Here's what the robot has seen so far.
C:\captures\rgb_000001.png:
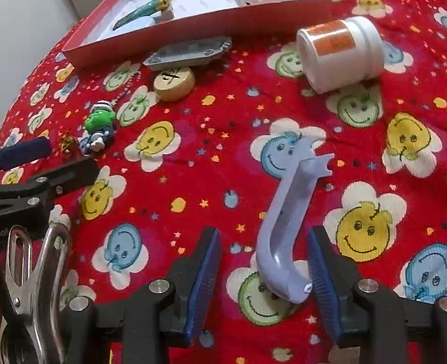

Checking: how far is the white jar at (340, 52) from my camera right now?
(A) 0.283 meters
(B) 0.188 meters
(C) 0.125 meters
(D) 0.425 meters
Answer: (C) 0.125 meters
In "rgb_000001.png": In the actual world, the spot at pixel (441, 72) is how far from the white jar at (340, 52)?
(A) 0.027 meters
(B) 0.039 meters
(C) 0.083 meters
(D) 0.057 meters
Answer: (C) 0.083 meters
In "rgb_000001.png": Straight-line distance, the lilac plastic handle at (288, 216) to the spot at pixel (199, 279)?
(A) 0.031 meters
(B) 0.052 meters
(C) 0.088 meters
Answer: (B) 0.052 meters
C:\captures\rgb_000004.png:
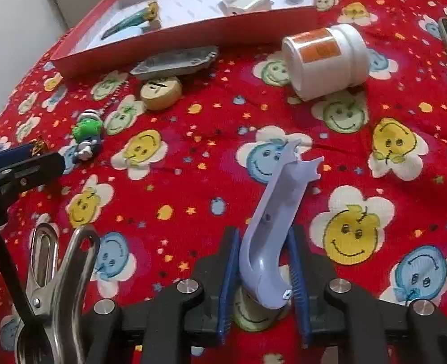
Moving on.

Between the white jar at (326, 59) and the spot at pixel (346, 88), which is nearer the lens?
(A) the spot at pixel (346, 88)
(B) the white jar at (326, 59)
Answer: (B) the white jar at (326, 59)
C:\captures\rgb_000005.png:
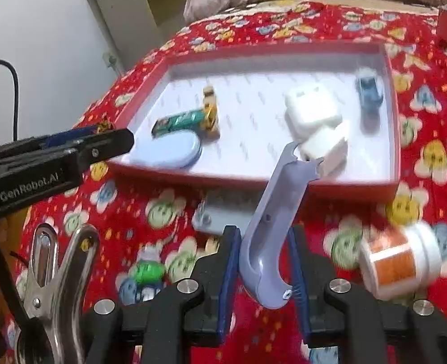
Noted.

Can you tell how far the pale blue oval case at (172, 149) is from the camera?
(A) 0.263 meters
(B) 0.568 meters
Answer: (A) 0.263 meters
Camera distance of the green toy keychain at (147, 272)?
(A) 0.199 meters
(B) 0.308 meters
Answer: (A) 0.199 meters
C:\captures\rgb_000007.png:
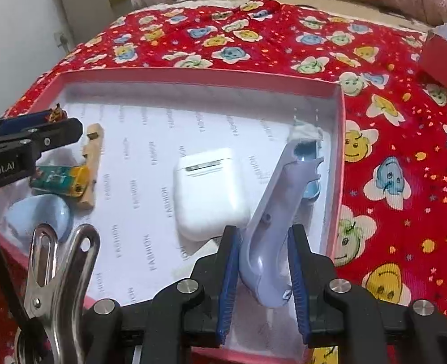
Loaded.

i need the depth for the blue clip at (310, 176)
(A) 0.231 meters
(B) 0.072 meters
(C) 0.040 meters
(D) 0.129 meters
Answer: (D) 0.129 meters
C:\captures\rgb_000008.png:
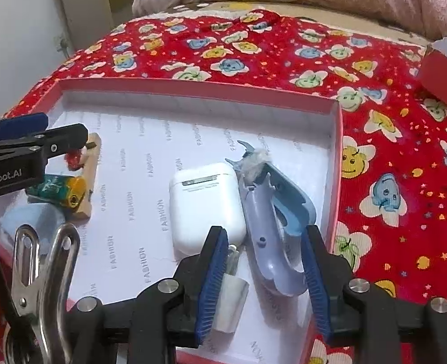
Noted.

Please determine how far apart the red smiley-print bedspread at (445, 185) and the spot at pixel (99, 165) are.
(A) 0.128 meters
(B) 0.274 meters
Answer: (B) 0.274 meters
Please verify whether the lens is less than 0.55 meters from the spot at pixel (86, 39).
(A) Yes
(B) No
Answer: (B) No
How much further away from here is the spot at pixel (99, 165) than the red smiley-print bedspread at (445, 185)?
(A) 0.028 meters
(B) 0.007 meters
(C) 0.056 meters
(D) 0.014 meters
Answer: (C) 0.056 meters
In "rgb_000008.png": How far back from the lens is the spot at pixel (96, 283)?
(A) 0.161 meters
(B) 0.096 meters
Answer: (A) 0.161 meters
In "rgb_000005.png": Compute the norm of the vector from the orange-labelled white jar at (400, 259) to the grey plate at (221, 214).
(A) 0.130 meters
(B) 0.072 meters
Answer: (A) 0.130 meters
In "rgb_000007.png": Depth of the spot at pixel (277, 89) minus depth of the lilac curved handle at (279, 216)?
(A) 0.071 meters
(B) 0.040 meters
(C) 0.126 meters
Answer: (A) 0.071 meters
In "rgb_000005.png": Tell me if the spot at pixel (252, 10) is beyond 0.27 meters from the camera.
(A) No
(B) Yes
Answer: (B) Yes
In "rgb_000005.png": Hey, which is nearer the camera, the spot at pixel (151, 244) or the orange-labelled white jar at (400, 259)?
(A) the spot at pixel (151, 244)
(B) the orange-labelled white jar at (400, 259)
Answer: (B) the orange-labelled white jar at (400, 259)
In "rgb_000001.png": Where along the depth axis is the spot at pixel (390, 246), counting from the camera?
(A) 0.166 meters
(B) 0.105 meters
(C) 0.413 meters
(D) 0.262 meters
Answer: (B) 0.105 meters
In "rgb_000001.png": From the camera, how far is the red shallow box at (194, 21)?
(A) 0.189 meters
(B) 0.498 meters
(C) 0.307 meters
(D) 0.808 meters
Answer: (A) 0.189 meters
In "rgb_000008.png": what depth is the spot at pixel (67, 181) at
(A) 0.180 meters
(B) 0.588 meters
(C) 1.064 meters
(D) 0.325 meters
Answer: (A) 0.180 meters
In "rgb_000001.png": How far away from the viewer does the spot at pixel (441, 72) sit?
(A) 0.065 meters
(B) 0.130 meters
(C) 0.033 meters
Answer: (B) 0.130 meters
